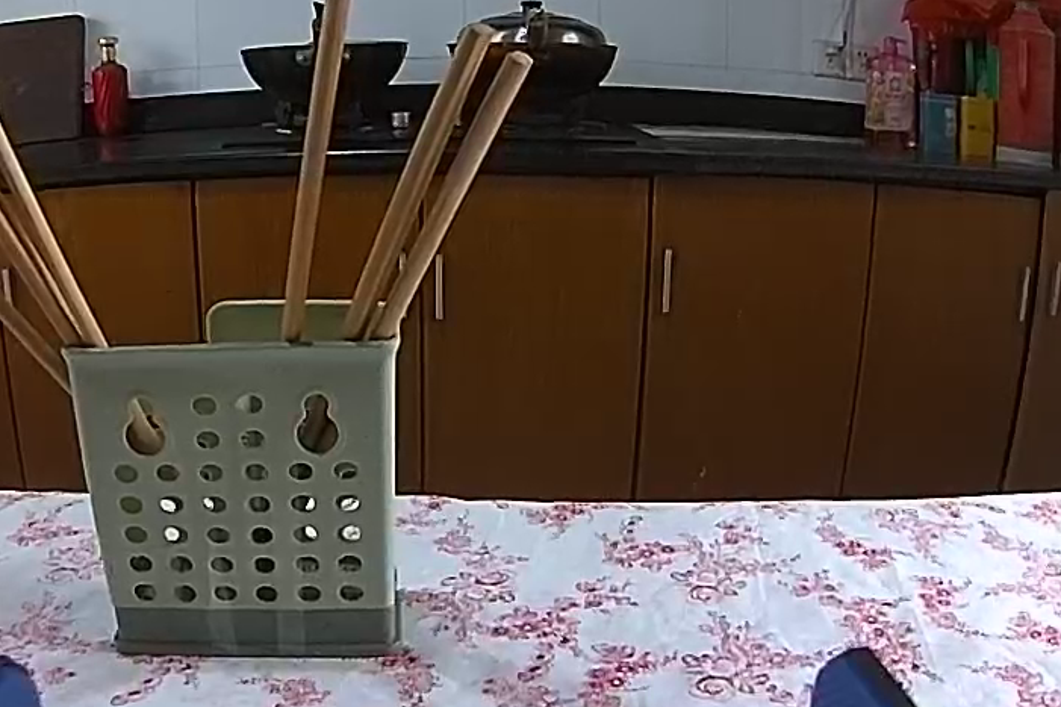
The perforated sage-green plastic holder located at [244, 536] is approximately 4.8 inches in width.
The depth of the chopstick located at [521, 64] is 11.0 inches.
